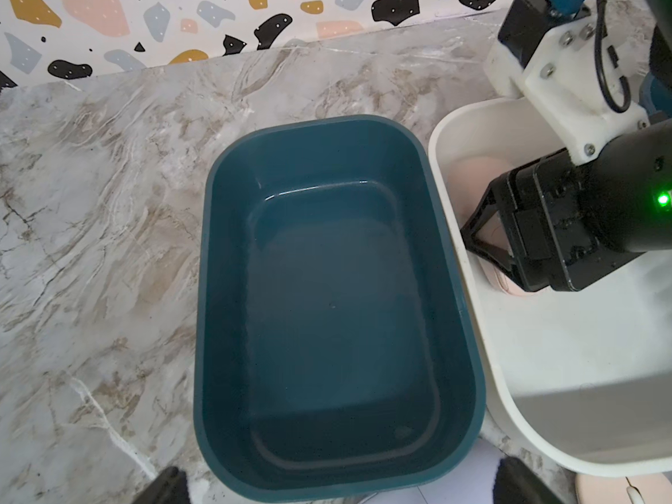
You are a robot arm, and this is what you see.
The distance between the lens and pixel (160,416) is 27.7 centimeters.
The camera sees pixel (270,54) at a depth of 44.7 centimeters.
Going straight from pixel (160,416) to pixel (31,472) covers 9.4 centimeters.
The estimated depth of pixel (400,436) from the camera is 25.3 centimeters.
The range from the camera to pixel (129,20) is 43.1 centimeters.
In camera coordinates, pixel (20,338) has a depth of 31.4 centimeters.
Looking through the camera, pixel (227,327) is about 26.6 centimeters away.
Looking through the camera, pixel (31,472) is about 26.7 centimeters away.
